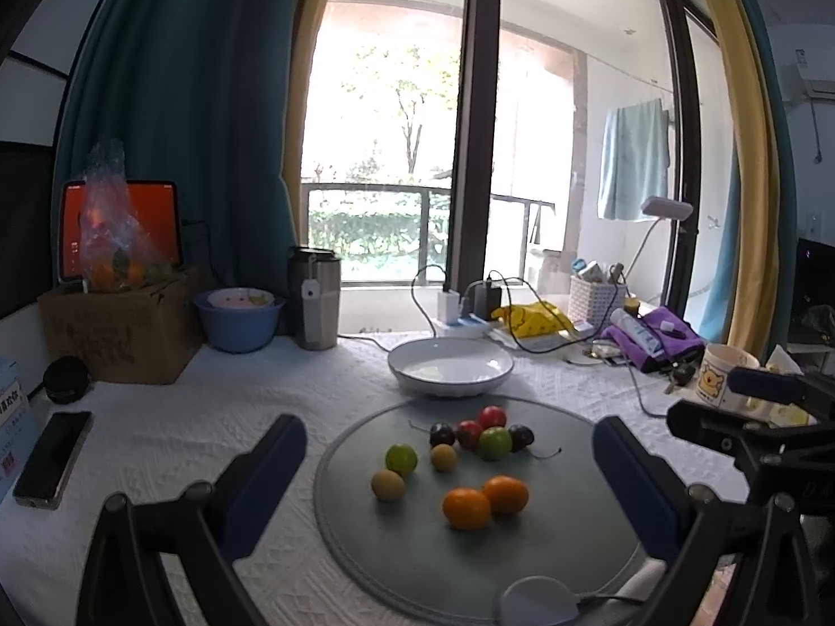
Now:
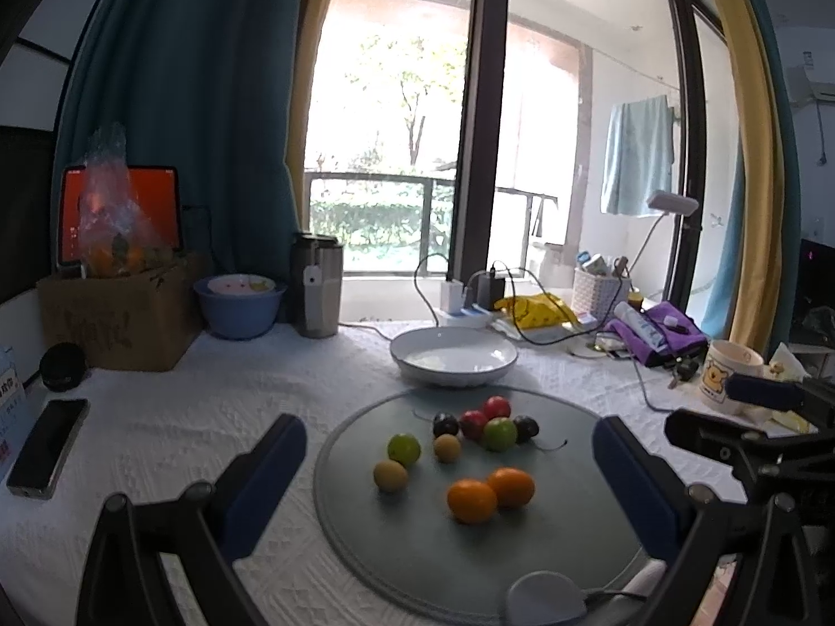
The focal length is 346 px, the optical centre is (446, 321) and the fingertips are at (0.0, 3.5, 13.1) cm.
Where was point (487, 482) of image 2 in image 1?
[482, 490]
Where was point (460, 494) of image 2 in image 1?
[455, 502]
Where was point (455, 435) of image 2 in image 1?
[451, 445]
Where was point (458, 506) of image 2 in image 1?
[454, 514]
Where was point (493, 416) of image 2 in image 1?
[489, 426]
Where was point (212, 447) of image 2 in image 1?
[214, 459]
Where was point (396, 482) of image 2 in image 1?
[394, 491]
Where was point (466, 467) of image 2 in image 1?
[462, 476]
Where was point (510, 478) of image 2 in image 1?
[504, 486]
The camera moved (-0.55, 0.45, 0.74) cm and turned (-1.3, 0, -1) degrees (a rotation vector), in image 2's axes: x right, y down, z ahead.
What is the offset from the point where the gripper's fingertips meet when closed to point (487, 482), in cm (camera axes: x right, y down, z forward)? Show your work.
In image 1: (482, 490)
Lens distortion: small
With the camera's turn undone = (482, 490) rotated by (1.3, 0, 1) degrees = (479, 481)
Disparity in x = 479 - 487 = -8 px, too small to triangulate
Estimated depth ≈ 24.5 cm
Right of the camera ≈ 3.2 cm
Down from the camera ≈ 12.5 cm
Offset = (right, down, depth) - fingertips = (3.2, 12.5, 24.5) - (0.0, 3.5, 13.1) = (3.2, 9.0, 11.4) cm
Is that point where the fingertips would close? no
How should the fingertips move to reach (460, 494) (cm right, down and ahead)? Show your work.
In image 1: (455, 502)
Lens distortion: too large to triangulate
Estimated depth ≈ 22.2 cm
Right of the camera ≈ 1.0 cm
Down from the camera ≈ 12.2 cm
Offset = (right, down, depth) - fingertips = (1.0, 12.2, 22.2) - (0.0, 3.5, 13.1) = (1.0, 8.7, 9.1) cm
Is that point where the fingertips would close? no
